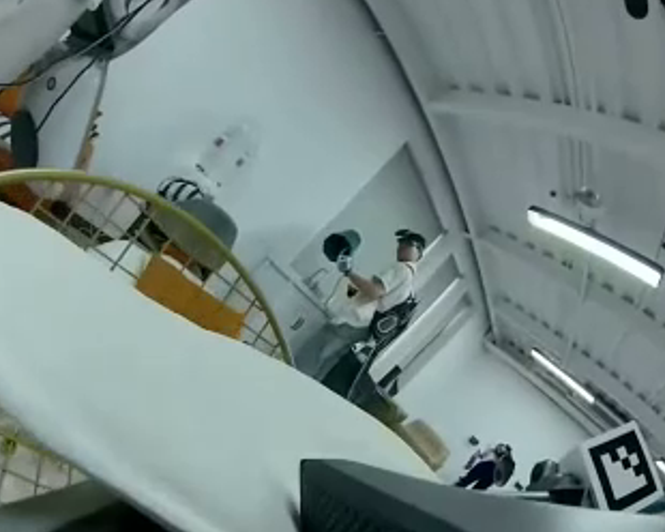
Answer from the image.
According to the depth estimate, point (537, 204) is 10.1 feet from the camera.
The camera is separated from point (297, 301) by 8.3 feet.
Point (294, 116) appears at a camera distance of 7.8 feet.
